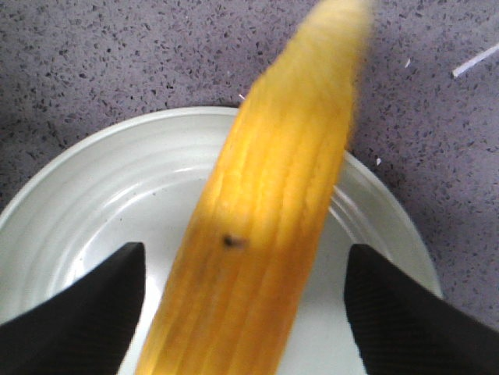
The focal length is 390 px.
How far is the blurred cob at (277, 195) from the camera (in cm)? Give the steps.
Actual size ≈ 4.7 cm
Endpoints: (212, 172), (326, 213)
Apparent size = √((326 − 212)² + (213 − 172)²) = 121 px
Distance from the camera = focal length × actual size ÷ apparent size = 390 × 4.7 ÷ 121 = 15.1 cm
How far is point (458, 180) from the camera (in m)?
0.20
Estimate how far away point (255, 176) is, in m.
0.14
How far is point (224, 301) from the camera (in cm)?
13.5
